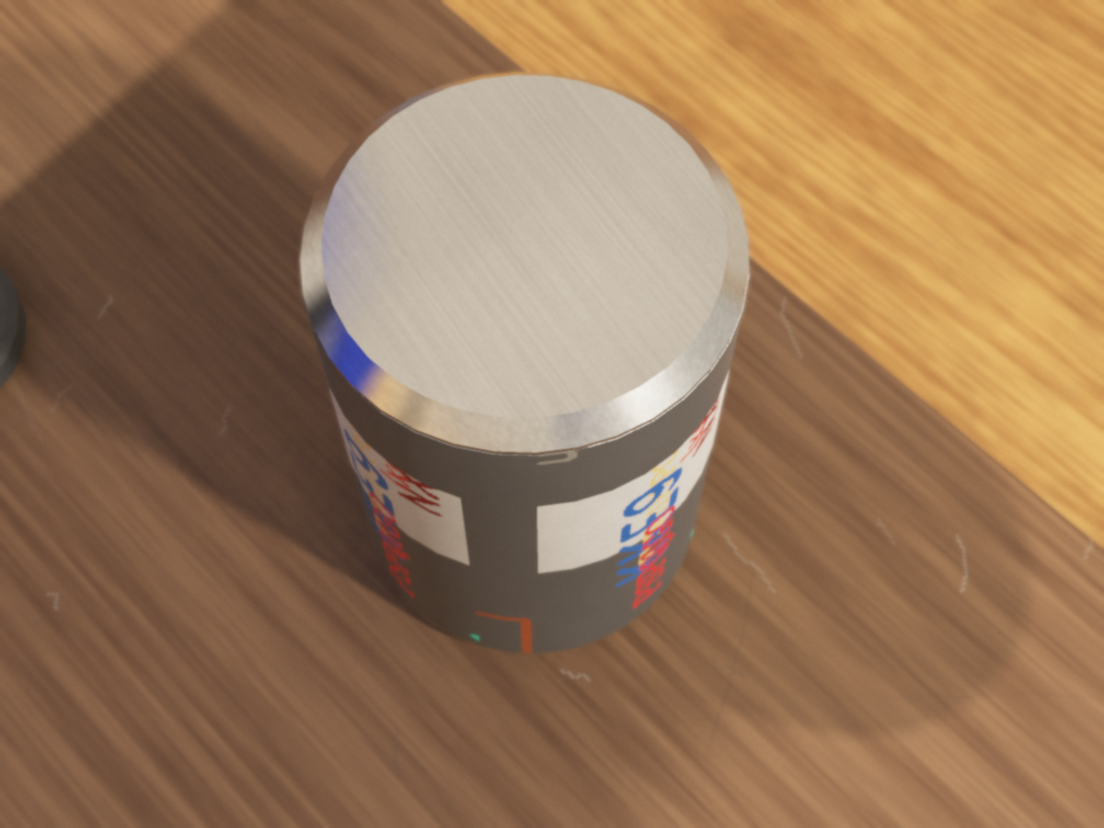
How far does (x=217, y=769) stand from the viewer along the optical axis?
0.316 metres

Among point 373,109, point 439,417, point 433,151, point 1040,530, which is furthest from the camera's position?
point 373,109

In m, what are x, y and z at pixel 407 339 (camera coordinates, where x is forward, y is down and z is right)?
(0.236, -0.012, -0.023)

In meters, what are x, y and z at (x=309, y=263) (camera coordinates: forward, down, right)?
(0.245, -0.024, -0.039)

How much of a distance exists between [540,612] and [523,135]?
9.7 centimetres

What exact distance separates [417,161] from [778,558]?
5.33 inches

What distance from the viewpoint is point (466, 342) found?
236 millimetres

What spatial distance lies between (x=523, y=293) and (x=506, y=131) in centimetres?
3.2

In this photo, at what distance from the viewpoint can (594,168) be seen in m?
0.251

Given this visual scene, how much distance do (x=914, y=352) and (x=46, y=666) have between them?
103.1 cm

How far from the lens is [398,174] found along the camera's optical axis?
0.821 feet

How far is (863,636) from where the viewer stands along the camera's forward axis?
1.080 ft

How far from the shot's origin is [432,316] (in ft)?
0.781

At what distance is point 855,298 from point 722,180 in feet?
3.484

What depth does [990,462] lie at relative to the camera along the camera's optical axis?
348 millimetres

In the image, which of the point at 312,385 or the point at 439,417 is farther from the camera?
the point at 312,385

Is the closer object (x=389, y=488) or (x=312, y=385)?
(x=389, y=488)

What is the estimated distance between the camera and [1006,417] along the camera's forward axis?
1.237 meters

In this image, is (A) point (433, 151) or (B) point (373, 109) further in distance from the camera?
(B) point (373, 109)

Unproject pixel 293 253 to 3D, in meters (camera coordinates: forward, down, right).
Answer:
(0.373, -0.040, -0.064)

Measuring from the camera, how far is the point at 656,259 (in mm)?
243

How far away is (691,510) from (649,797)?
62mm

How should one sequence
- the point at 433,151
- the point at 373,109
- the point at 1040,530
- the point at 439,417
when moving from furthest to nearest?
the point at 373,109
the point at 1040,530
the point at 433,151
the point at 439,417
